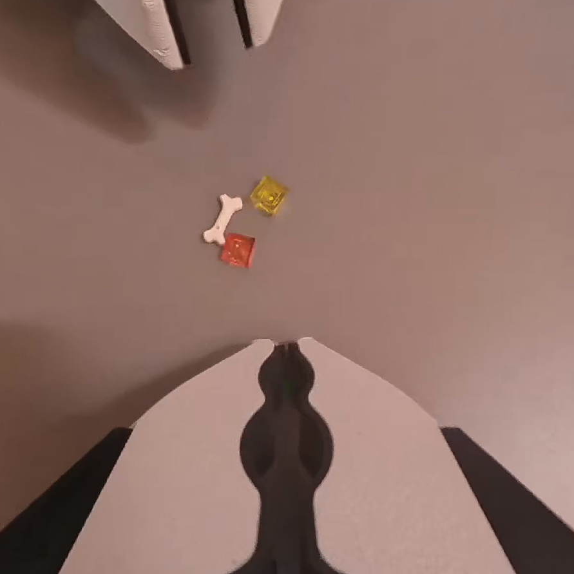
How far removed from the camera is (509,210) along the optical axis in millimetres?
154

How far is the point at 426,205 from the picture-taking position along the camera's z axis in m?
0.156

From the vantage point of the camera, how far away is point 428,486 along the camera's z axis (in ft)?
0.258

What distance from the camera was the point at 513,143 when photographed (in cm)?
16.0

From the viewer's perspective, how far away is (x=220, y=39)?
0.173 m

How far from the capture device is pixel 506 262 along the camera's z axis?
0.493ft

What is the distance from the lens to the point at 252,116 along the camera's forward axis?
16.6cm

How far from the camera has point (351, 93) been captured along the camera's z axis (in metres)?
0.166
